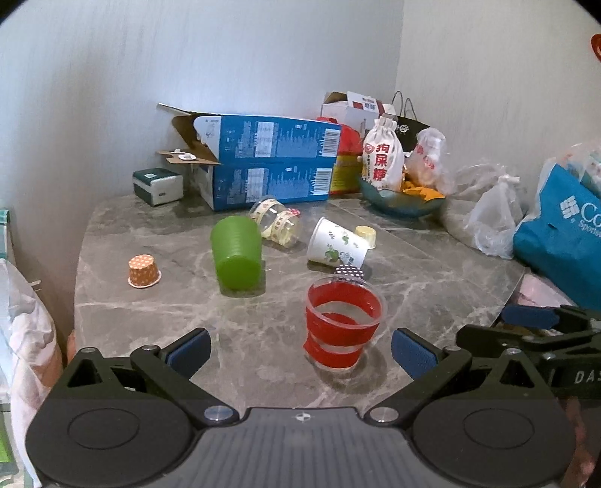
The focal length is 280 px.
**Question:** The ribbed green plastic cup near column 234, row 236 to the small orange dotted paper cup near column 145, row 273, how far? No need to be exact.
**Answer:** 130 millimetres

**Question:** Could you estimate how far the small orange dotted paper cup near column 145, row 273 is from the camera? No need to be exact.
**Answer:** 325 millimetres

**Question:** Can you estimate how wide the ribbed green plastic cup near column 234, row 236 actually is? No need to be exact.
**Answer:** 61 millimetres

